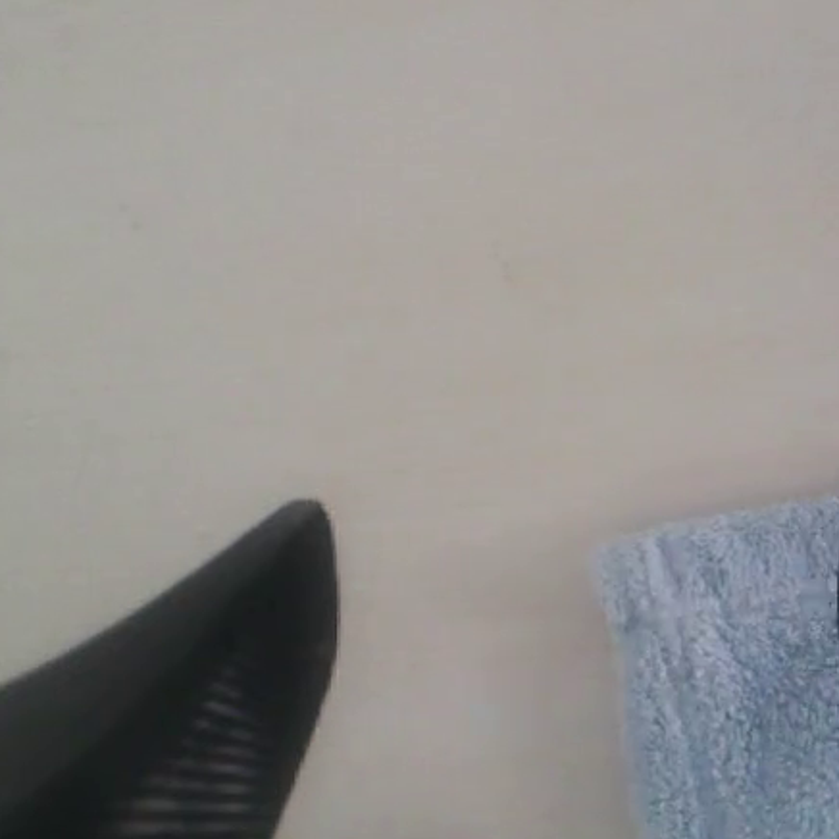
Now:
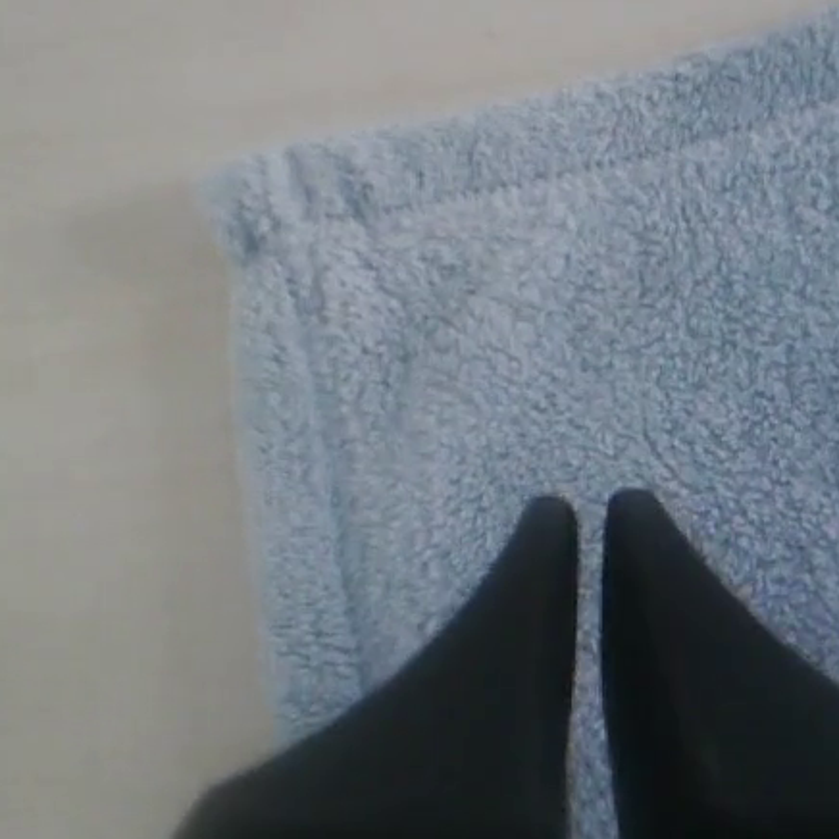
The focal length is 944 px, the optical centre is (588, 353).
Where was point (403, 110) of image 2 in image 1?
[750, 507]
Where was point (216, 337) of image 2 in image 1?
[608, 696]
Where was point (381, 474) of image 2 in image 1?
[750, 835]
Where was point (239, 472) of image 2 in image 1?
[632, 819]
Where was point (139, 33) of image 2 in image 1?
[538, 429]
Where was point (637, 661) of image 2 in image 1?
on the gripper
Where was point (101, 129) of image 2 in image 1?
[511, 508]
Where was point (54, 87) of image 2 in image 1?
[475, 471]
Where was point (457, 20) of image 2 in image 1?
[792, 430]
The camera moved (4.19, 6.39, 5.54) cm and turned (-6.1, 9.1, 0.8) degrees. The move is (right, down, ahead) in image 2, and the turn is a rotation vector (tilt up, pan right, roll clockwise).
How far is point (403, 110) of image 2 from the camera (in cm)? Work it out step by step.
In image 1: (750, 507)
Lens distortion: small
Without the rotation = (750, 507) rotated by (6.1, -9.1, -0.8) degrees = (599, 402)
Disparity in y = 402 - 110 = 292 px
Pixels from centre = 402 - 353 = 49 px
Depth = (focal length × move down - pixels from centre × move ahead) / disparity = (944 × 6.39 - 49 × 5.54) / 292 = (6032.16 - 271.46) / 292 = 5760.7 / 292 = 19.7 cm
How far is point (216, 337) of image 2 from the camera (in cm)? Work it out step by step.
In image 1: (608, 696)
Lens distortion: small
Without the rotation = (608, 696) rotated by (6.1, -9.1, -0.8) degrees = (463, 589)
Disparity in y = 589 - 337 = 252 px
Pixels from centre = 589 - 353 = 236 px
Depth = (focal length × move down - pixels from centre × move ahead) / disparity = (944 × 6.39 - 236 × 5.54) / 252 = (6032.16 - 1307.44) / 252 = 4724.72 / 252 = 18.7 cm
